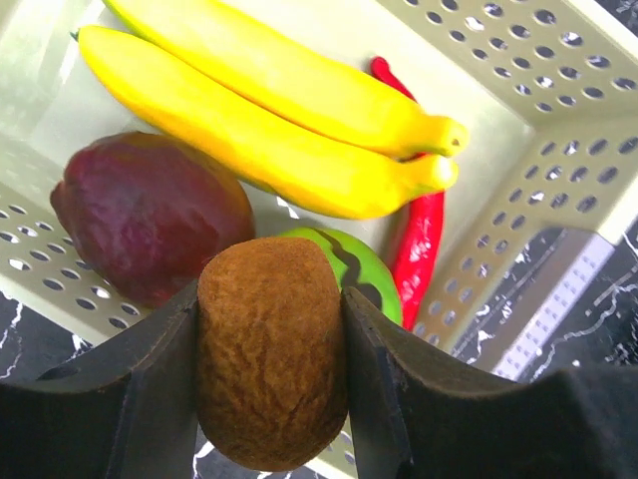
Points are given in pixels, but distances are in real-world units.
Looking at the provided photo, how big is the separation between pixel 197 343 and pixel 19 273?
0.089m

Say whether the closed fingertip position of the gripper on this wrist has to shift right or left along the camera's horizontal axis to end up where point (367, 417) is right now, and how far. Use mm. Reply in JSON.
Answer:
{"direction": "right", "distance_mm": 27}

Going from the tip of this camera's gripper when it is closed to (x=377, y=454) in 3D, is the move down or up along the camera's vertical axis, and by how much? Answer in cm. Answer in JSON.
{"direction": "down", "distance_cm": 2.7}

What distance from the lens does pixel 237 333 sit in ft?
0.352

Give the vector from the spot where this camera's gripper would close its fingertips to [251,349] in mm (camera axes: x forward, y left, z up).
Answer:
(-43, 1, -8)

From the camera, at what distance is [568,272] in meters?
0.182

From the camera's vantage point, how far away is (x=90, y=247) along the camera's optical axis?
0.169 meters

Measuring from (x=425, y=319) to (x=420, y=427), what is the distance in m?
0.180

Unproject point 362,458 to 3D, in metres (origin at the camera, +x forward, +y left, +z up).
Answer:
(0.109, -0.011, -0.055)

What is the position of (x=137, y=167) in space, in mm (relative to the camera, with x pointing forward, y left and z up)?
(167, 73, 29)

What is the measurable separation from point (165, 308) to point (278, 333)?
0.033 meters

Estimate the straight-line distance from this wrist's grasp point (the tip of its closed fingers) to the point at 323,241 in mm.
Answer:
43

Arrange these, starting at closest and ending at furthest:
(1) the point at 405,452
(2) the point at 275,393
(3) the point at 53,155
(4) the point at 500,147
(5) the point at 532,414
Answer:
1. (5) the point at 532,414
2. (1) the point at 405,452
3. (2) the point at 275,393
4. (3) the point at 53,155
5. (4) the point at 500,147

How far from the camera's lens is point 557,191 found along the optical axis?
0.694 feet

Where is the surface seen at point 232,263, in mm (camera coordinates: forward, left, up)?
(120, 25, -7)

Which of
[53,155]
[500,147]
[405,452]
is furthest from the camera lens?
[500,147]

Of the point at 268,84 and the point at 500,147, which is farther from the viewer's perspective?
the point at 500,147

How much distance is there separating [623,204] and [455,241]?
0.087 m

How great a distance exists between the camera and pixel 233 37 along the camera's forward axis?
18.3 cm

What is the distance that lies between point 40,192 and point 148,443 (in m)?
0.196

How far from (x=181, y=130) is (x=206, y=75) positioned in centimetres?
2.7

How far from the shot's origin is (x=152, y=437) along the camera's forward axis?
79mm

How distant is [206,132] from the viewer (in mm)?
190

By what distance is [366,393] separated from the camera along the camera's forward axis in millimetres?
104

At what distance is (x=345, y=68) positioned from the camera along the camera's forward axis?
7.72 inches

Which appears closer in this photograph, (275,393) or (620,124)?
(275,393)

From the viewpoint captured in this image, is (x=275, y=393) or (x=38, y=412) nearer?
(x=38, y=412)
